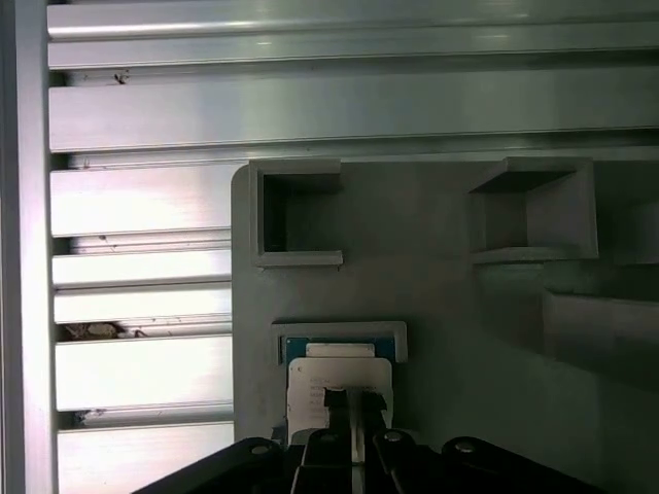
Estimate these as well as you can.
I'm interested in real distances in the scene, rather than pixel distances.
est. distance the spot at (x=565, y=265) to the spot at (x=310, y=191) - 123 mm.
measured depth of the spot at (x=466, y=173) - 188 mm.
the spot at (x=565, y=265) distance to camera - 188 mm.
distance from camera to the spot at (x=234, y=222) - 186 mm.
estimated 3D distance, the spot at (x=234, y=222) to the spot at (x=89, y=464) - 130 mm.
